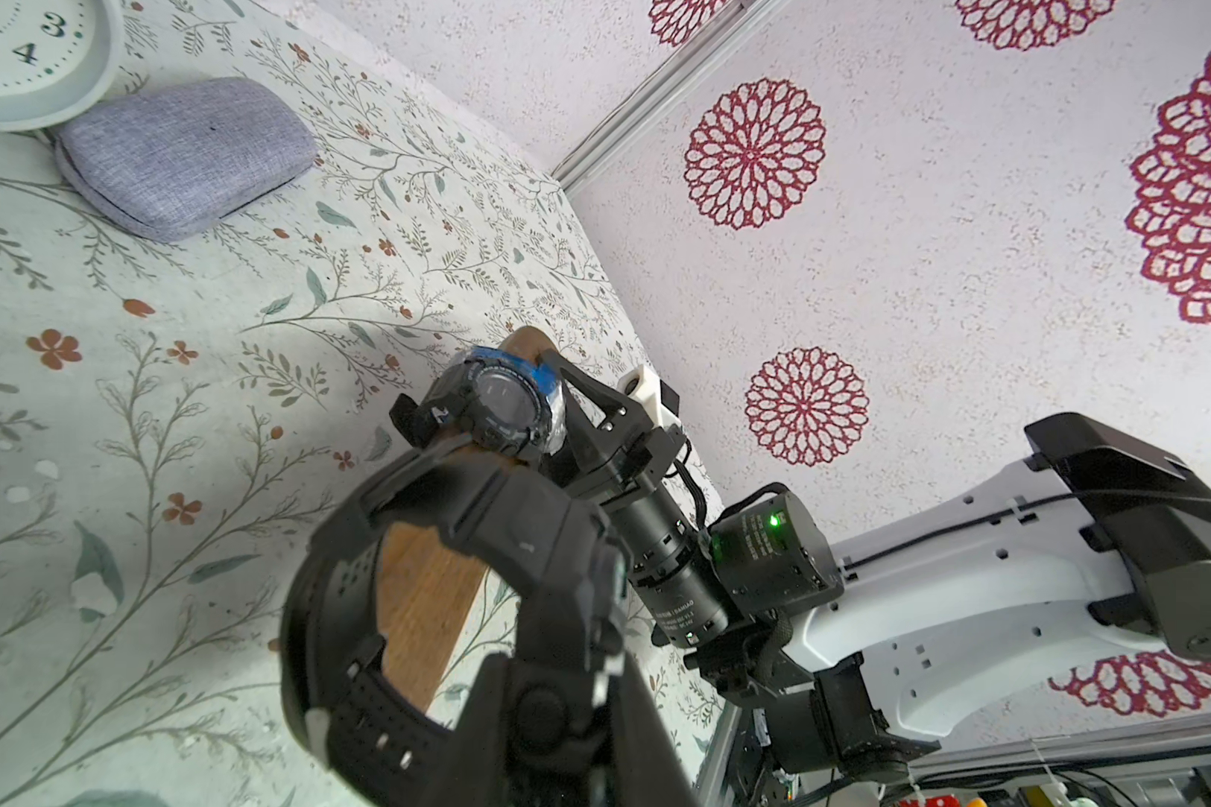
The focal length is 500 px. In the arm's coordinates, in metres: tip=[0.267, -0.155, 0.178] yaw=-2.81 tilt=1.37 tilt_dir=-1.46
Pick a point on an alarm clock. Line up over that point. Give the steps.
Alarm clock: at (4, 24)
Where the gripper would land: (210, 801)
Error right in the picture ≈ -0.190 m
Error up in the picture ≈ 0.191 m
Picture right, in the arm's axes = (cos(yaw), sin(yaw)) = (cos(-2.81), sin(-2.81)) = (-0.946, -0.326)
Picture up, in the arm's axes = (-sin(yaw), cos(yaw)) = (0.326, -0.946)
Move = error right × picture right + error up × picture up = -0.190 × (-0.946, -0.326) + 0.191 × (0.326, -0.946) = (0.242, -0.119) m
Target = tip + move = (0.267, -0.155) + (0.242, -0.119) = (0.509, -0.274) m
Length of the move = √(0.242² + (-0.119)²) = 0.270 m
Already lined up (within 0.02 m)? 0.270 ≥ 0.02, so no
